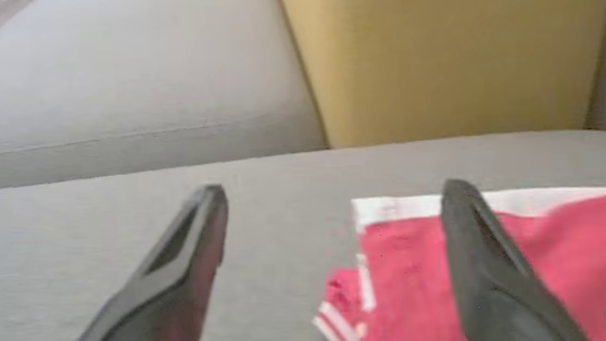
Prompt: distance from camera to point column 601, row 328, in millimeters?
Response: 187

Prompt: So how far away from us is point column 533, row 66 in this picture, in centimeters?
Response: 57.0

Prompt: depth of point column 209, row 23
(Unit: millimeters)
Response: 889

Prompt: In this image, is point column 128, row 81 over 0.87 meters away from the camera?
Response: No

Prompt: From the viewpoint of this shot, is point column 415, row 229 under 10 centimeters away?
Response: No

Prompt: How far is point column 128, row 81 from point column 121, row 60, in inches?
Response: 2.6

